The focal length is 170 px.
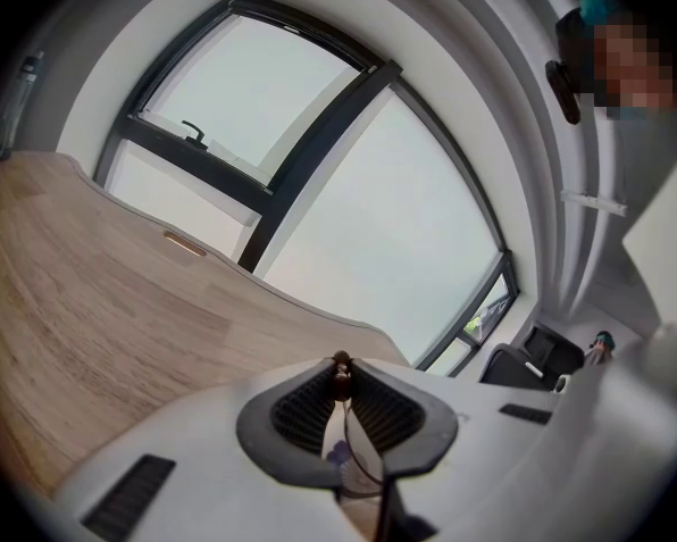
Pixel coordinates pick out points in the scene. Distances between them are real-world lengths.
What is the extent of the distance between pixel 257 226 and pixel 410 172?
0.80m

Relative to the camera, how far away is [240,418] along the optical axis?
40 mm

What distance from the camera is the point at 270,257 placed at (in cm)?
77.8

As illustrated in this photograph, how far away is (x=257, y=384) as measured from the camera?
0.203ft

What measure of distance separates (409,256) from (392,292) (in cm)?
25.0

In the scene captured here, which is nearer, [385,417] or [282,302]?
[385,417]

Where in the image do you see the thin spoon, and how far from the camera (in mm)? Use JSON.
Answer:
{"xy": [341, 376], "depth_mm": 91}

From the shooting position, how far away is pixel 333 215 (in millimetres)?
789

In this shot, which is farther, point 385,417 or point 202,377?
point 202,377

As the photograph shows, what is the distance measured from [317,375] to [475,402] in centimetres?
6.9

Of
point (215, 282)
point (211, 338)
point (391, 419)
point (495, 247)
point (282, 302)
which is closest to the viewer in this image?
point (391, 419)

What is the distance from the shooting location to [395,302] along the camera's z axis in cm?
108.5

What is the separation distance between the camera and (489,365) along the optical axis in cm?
63.6

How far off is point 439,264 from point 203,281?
123.5 cm

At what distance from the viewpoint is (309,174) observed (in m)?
0.60

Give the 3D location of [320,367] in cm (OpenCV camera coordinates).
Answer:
(-1.0, 5.2, 8.5)

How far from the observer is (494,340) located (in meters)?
1.56

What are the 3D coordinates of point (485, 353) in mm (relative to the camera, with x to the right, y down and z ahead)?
(1778, 997, 1565)
